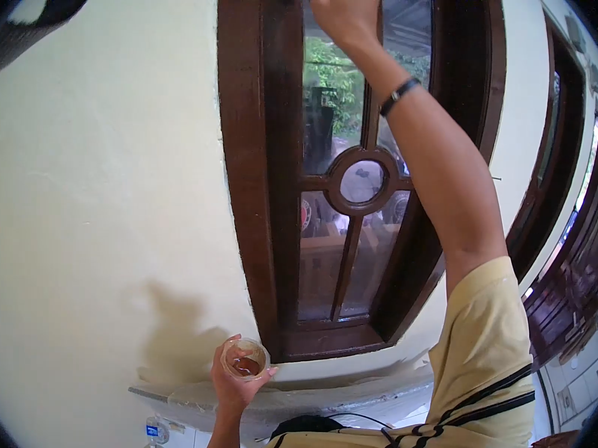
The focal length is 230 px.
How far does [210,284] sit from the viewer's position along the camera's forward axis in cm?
42.8

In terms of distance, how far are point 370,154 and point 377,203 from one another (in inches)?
4.59

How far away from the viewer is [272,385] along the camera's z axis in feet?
2.952

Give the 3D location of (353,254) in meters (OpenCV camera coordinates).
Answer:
(0.141, 0.080, 0.581)

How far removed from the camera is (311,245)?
4.074ft

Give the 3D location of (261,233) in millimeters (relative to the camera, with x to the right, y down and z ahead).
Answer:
(-62, 16, 381)

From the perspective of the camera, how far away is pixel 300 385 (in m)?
0.825

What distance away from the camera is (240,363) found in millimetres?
366

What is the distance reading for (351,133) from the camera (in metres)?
0.409

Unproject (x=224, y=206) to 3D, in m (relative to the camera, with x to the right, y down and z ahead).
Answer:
(-0.113, -0.027, 0.337)

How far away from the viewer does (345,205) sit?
48.4 cm

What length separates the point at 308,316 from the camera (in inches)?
54.53

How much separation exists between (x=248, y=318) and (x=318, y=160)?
1.303 feet

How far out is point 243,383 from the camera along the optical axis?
29.7 cm
